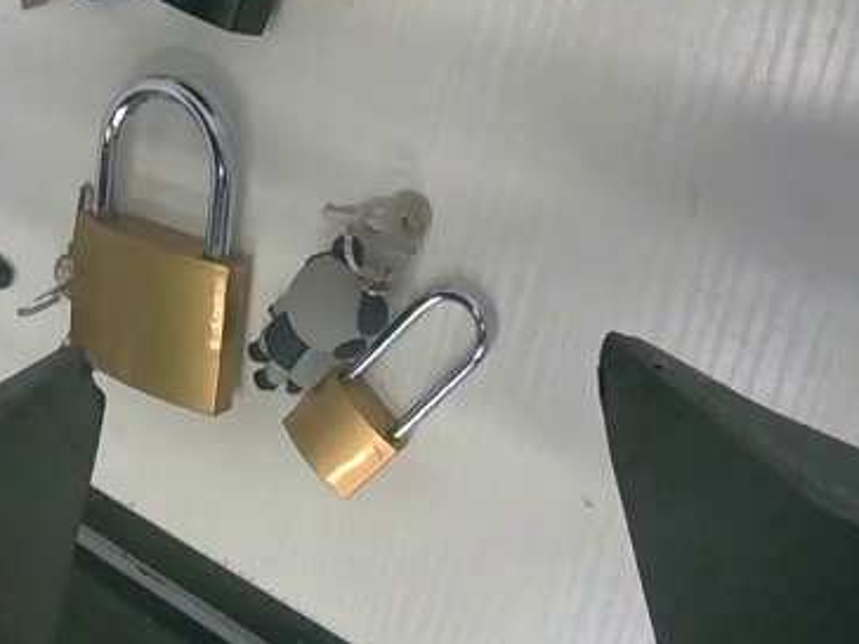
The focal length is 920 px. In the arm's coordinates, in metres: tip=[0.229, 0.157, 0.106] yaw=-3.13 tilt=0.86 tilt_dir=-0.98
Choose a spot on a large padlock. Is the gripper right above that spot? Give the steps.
Large padlock: at (156, 293)
Going straight down, the gripper lands at: (560, 256)
Offset right in the image: about -0.123 m
Offset up in the image: about -0.023 m
Image right, in the arm's axes = (cos(yaw), sin(yaw)) = (cos(-3.13), sin(-3.13)) = (-1.000, -0.012)
Image up, in the arm's axes = (-sin(yaw), cos(yaw)) = (0.012, -1.000)
Move = offset right * image right + offset up * image up = -0.123 * (-1.000, -0.012) + (-0.023) * (0.012, -1.000) = (0.123, 0.024) m
Goal = tip + move = (0.229, 0.157) + (0.123, 0.024) = (0.352, 0.181) m
Distance to move = sqrt(0.123^2 + 0.024^2) = 0.125 m
Lined up (within 0.02 m)? 0.125 >= 0.02, so no
